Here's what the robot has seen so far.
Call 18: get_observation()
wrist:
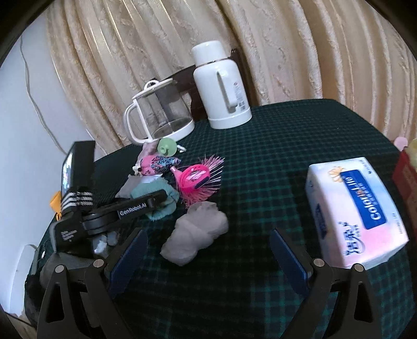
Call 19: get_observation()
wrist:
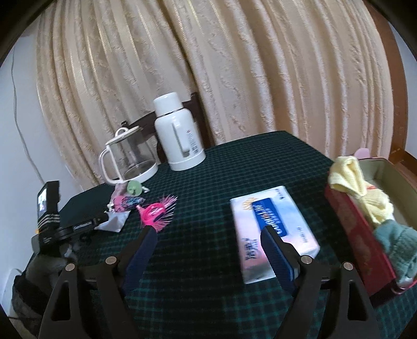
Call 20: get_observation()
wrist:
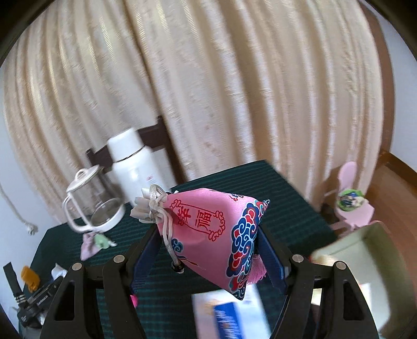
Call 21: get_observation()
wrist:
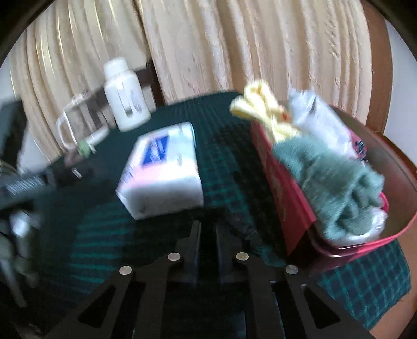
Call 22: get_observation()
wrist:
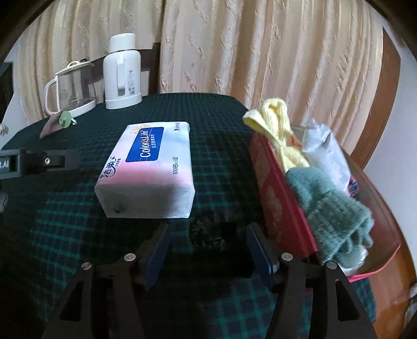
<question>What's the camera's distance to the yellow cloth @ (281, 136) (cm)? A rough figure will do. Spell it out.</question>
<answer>fifteen centimetres</answer>
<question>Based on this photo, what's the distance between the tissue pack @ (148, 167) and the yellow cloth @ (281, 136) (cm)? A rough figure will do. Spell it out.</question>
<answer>thirteen centimetres</answer>
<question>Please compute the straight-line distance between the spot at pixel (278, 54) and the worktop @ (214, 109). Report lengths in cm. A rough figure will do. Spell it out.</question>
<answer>forty-nine centimetres</answer>
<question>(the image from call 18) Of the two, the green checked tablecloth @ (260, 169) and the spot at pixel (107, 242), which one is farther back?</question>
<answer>the green checked tablecloth @ (260, 169)</answer>
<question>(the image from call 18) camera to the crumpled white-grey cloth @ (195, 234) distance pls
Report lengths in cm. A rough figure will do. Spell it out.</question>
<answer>sixteen centimetres</answer>
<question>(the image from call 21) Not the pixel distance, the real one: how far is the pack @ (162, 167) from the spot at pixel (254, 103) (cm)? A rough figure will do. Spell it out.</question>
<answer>twelve centimetres</answer>
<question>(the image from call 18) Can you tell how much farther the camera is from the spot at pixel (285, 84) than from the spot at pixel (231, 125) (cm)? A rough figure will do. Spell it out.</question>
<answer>thirteen centimetres</answer>
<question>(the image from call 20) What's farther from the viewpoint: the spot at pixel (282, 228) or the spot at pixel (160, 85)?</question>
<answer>the spot at pixel (160, 85)</answer>
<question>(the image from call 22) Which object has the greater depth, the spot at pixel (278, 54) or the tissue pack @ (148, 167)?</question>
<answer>the spot at pixel (278, 54)</answer>
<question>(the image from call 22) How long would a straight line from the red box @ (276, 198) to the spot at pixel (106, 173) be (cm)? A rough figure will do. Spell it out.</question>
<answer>sixteen centimetres</answer>
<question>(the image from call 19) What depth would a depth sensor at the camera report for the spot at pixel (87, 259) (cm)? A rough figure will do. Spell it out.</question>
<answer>twenty-seven centimetres</answer>
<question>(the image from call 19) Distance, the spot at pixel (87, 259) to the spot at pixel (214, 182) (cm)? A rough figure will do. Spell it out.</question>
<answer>thirty-eight centimetres</answer>
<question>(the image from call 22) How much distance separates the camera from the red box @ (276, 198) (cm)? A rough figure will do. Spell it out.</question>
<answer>fourteen centimetres</answer>
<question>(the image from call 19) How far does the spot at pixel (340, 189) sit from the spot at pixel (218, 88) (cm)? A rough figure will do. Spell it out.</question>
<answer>sixty-five centimetres</answer>
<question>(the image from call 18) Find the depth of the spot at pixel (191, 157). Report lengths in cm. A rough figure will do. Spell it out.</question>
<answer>thirty-five centimetres</answer>
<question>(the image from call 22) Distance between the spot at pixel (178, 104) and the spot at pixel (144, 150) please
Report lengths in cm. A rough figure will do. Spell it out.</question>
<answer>thirty-four centimetres</answer>
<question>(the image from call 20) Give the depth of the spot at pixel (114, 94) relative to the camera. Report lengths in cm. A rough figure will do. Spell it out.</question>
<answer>forty-eight centimetres</answer>
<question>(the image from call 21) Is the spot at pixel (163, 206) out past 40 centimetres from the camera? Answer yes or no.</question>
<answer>no</answer>
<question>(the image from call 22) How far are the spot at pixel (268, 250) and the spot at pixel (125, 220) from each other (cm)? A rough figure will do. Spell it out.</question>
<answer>fourteen centimetres</answer>
